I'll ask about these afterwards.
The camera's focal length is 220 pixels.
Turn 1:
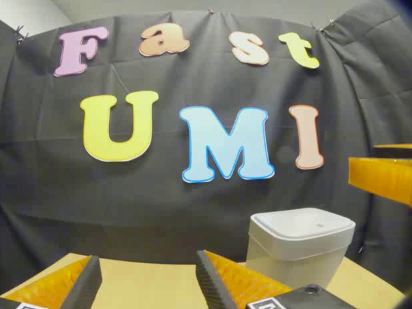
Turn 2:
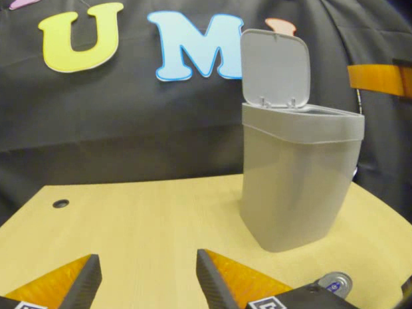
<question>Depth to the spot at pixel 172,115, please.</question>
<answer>76 centimetres</answer>
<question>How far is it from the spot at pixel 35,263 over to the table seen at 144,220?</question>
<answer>30 centimetres</answer>
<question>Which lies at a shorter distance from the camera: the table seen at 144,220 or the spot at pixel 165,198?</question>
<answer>the table seen at 144,220</answer>
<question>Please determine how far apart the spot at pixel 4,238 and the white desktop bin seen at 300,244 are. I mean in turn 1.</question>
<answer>127 centimetres</answer>
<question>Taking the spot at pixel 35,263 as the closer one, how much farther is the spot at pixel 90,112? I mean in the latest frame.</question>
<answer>39 centimetres</answer>
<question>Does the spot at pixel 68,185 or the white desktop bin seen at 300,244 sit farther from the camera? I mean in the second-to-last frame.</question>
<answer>the spot at pixel 68,185</answer>
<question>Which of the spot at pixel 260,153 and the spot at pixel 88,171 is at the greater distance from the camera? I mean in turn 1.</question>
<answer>the spot at pixel 260,153</answer>
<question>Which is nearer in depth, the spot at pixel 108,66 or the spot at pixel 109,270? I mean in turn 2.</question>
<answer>the spot at pixel 109,270</answer>
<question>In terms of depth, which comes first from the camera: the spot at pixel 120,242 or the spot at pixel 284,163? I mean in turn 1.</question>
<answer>the spot at pixel 120,242</answer>
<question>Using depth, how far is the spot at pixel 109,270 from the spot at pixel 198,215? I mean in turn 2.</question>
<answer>28 centimetres</answer>
